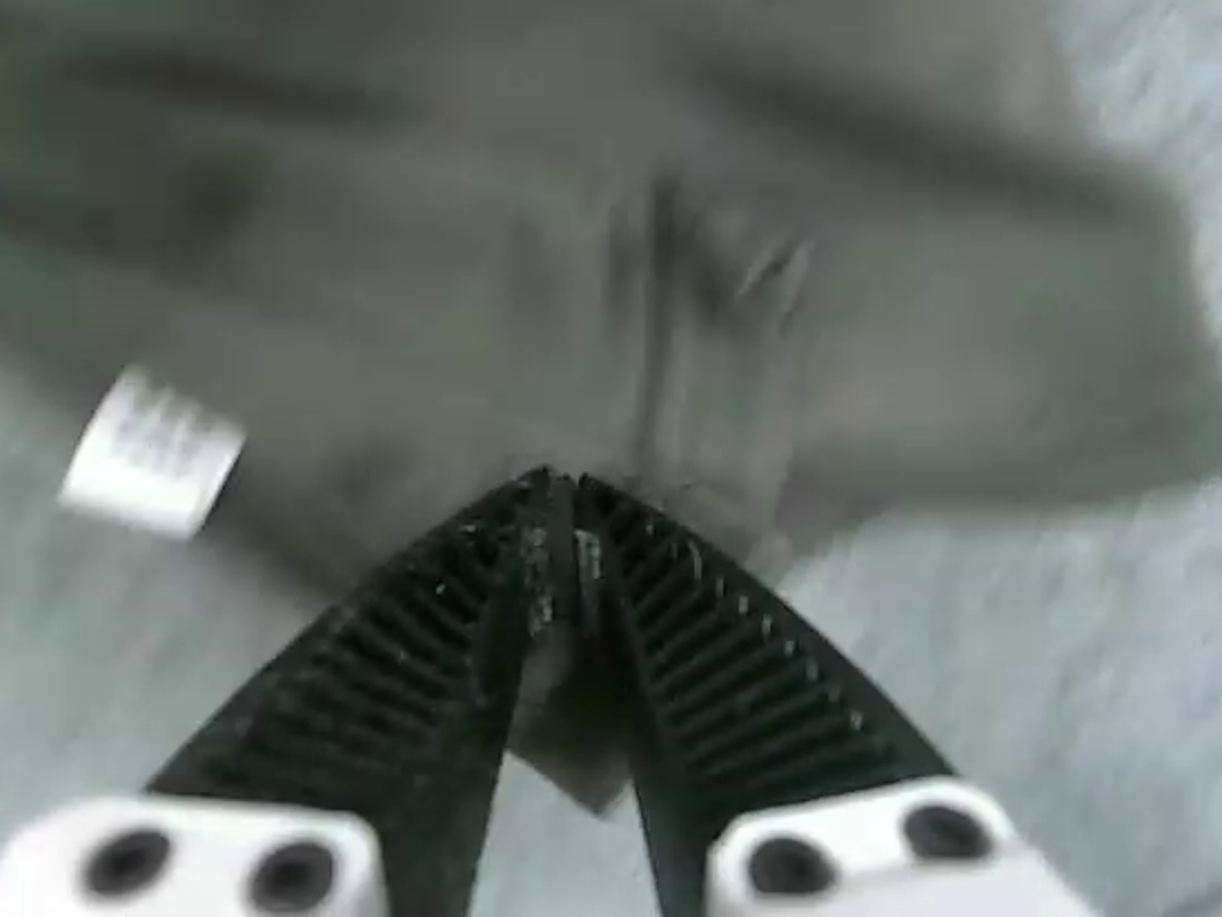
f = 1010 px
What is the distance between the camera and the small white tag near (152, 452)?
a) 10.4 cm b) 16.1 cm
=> b
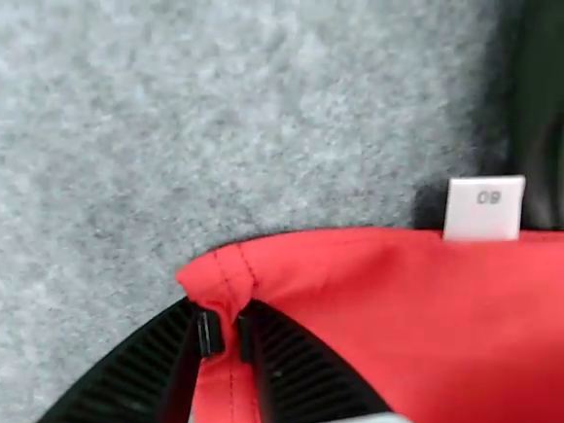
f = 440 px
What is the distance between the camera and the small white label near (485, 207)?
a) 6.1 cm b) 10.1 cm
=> b
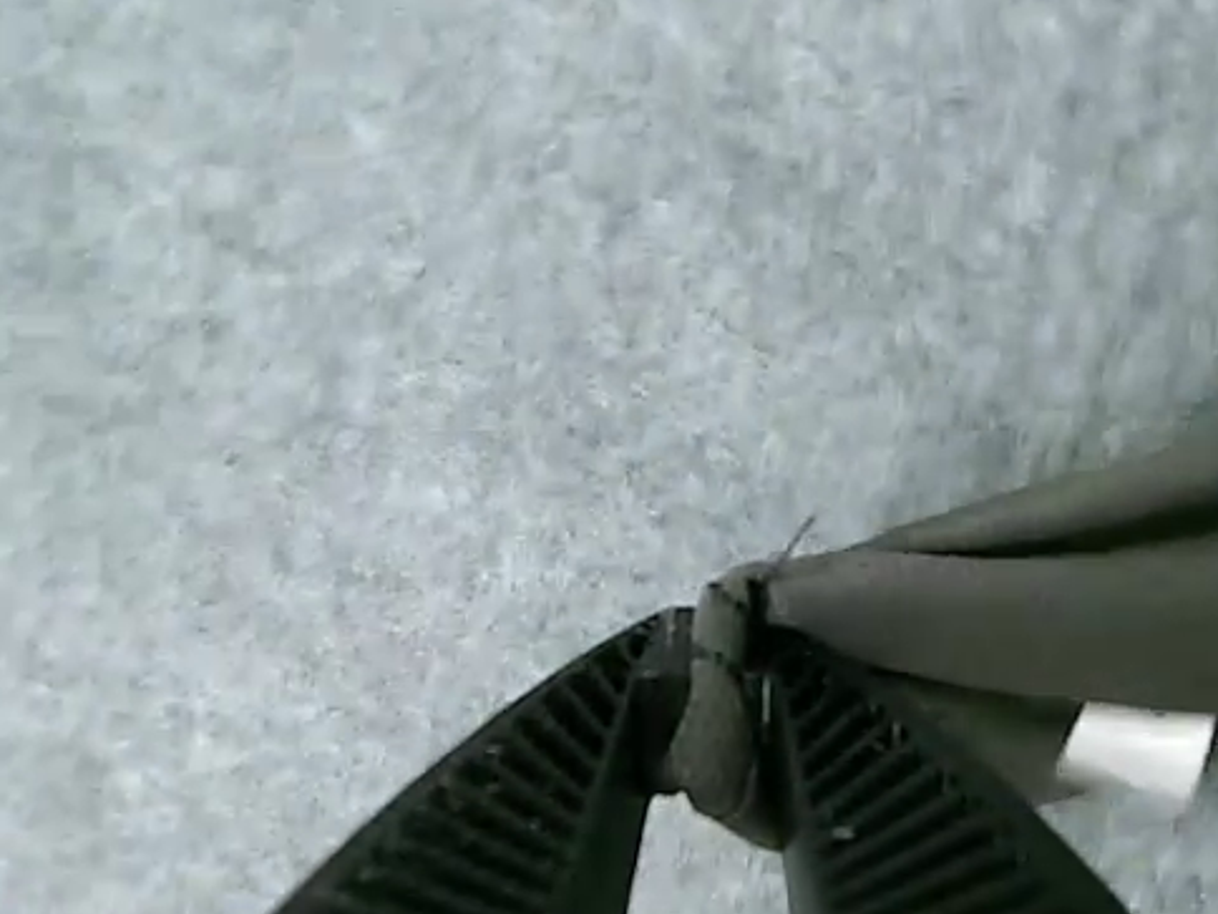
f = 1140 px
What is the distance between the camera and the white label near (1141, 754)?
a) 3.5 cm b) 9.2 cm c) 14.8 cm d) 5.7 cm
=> c
